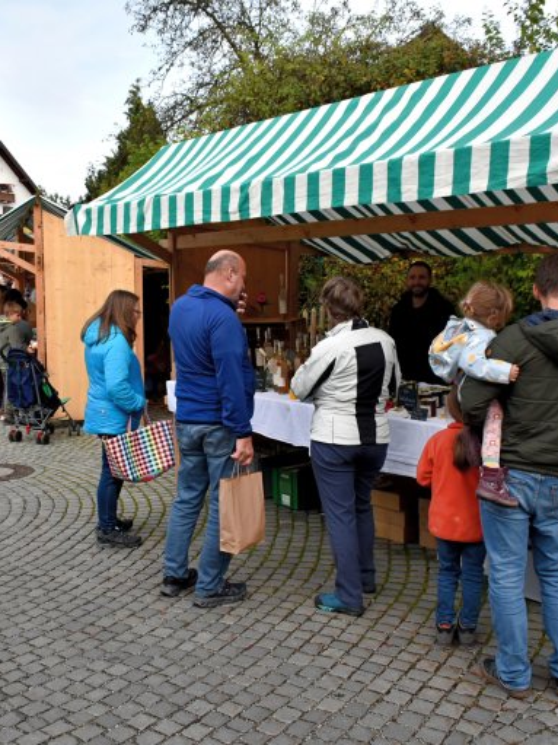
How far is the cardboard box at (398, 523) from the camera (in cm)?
571.1
